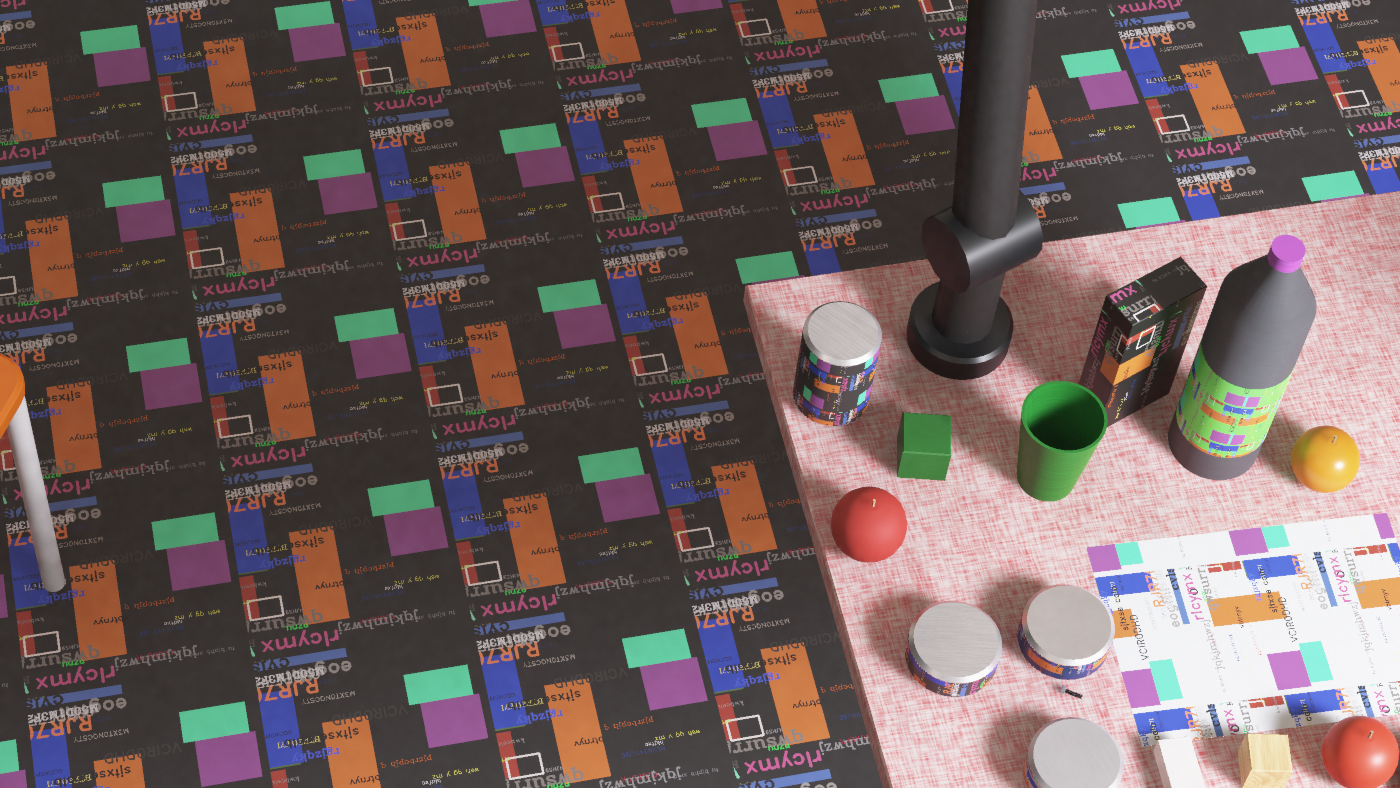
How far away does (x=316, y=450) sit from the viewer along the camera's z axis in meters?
3.854

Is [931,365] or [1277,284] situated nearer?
[1277,284]

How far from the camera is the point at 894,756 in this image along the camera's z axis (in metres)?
2.618

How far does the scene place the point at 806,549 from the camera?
3.821 metres

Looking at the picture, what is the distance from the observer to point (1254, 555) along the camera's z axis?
2762mm

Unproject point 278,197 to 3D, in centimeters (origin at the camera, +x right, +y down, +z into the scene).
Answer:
(-58.5, -27.3, 408.2)

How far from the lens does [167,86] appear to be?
4179mm

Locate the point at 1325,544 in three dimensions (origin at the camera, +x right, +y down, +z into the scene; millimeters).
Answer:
(590, 142, 2774)

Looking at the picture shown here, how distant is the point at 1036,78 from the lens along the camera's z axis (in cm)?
429.7

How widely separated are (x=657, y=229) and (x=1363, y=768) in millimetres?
1733

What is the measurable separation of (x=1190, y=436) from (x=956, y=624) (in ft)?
1.012

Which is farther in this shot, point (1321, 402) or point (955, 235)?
point (1321, 402)

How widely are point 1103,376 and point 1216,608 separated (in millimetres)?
241

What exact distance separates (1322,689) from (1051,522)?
292mm

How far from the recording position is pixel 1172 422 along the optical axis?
281.4 centimetres

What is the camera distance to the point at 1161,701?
2.668 metres

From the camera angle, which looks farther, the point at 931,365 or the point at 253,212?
the point at 253,212
